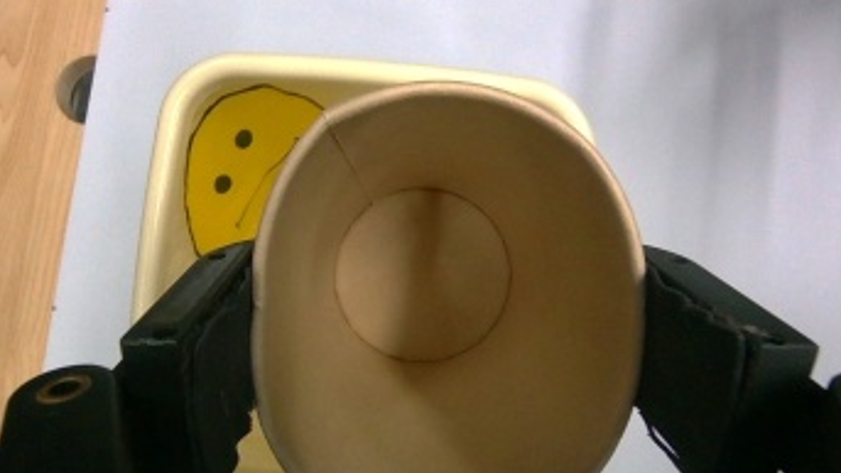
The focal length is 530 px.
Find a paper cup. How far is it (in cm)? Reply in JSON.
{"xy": [440, 307], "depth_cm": 15.9}
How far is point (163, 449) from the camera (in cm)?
6.9
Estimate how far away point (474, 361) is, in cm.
15.1
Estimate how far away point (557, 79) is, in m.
0.342
